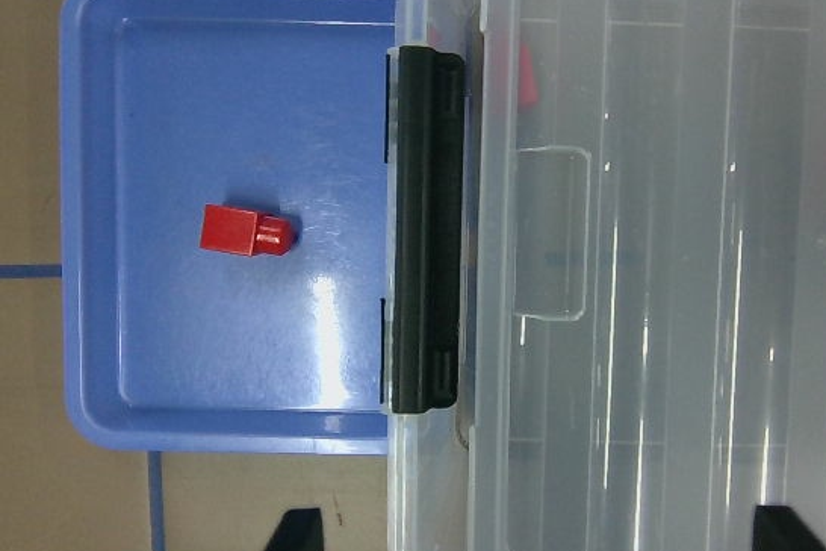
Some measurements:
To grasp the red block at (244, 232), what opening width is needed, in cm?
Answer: 3.1 cm.
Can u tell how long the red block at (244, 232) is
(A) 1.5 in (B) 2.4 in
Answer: B
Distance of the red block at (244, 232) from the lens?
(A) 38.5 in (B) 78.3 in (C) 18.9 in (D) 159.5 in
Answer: C
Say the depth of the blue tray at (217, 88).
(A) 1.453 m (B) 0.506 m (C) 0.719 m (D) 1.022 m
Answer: B
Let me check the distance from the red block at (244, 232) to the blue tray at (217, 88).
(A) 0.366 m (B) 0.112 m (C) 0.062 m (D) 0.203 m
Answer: B
